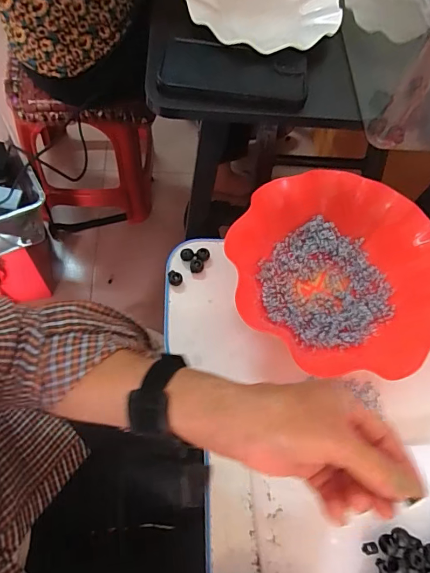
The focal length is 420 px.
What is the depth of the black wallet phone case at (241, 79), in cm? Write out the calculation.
Edges: (159, 66), (307, 81)
Actual span ≈ 16.6 cm
Apparent span = √((307 - 159)² + (81 - 66)²) = 149 px
Depth = focal length × actual span / apparent span = 420 × 16.6 / 149 = 46.8 cm
